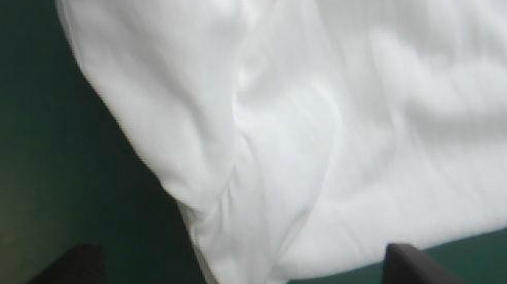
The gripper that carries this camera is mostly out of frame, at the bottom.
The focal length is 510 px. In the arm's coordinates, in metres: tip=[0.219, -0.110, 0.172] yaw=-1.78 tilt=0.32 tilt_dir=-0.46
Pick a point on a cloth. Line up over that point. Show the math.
Cloth: pixel (337, 91)
Where the gripper would land: (232, 222)
Gap right in the image ≈ 0.051 m
Gap up in the image ≈ 0.050 m
Image right, in the arm's axes = (cos(yaw), sin(yaw)) = (cos(-1.78), sin(-1.78)) = (-0.208, -0.978)
Image up, in the arm's axes = (-sin(yaw), cos(yaw)) = (0.978, -0.208)
Move = gap right × image right + gap up × image up = 0.051 × (-0.208, -0.978) + 0.050 × (0.978, -0.208) = (0.038, -0.060) m
Target = tip + move = (0.219, -0.110) + (0.038, -0.060) = (0.257, -0.170) m
Length of the move = √(0.038² + (-0.060)²) = 0.071 m
Lined up before moving (within 0.02 m)? 0.071 ≥ 0.02, so no
